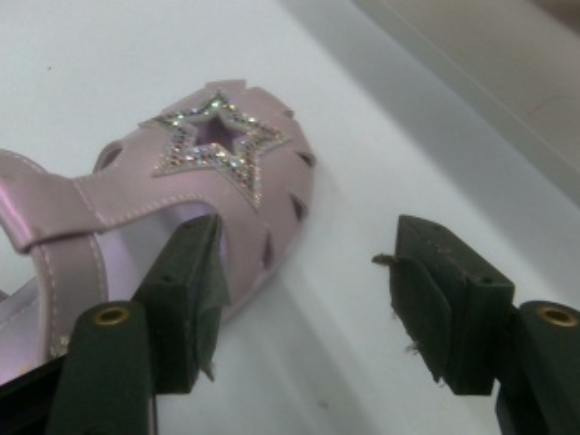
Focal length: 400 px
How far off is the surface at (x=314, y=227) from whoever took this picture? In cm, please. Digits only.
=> 16.9
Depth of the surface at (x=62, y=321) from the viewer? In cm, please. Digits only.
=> 6.6
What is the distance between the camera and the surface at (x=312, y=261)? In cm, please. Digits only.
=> 16.1
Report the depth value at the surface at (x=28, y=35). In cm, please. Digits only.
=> 20.2
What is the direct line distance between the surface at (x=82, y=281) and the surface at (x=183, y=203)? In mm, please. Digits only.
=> 31
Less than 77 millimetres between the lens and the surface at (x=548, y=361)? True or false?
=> true
